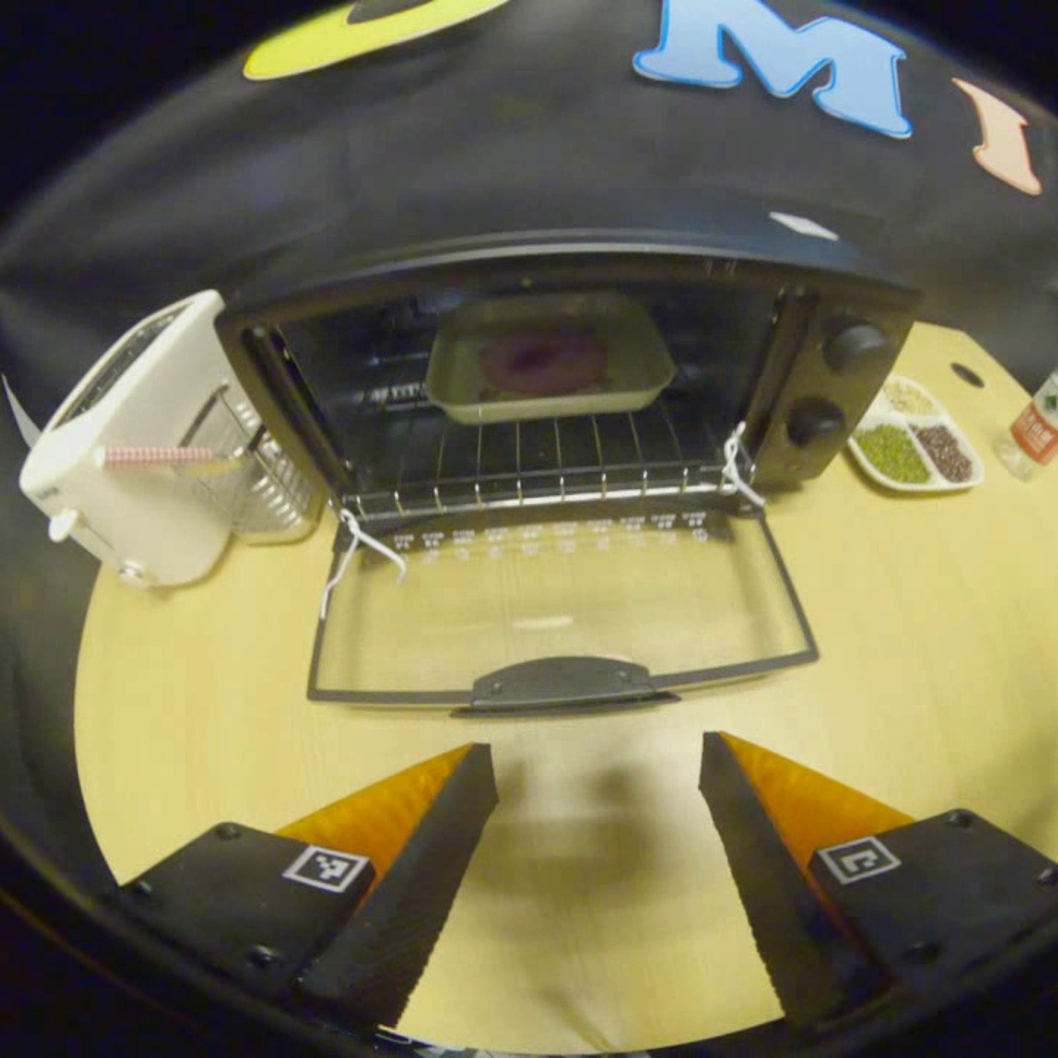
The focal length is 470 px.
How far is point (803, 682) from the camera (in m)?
0.248
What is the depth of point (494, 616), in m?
0.277
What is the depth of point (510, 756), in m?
0.228
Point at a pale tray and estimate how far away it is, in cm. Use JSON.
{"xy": [548, 360], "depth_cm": 30.8}
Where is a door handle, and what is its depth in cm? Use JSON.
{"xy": [563, 684], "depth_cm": 21.7}
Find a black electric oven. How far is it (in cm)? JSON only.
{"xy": [820, 382], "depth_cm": 22.3}
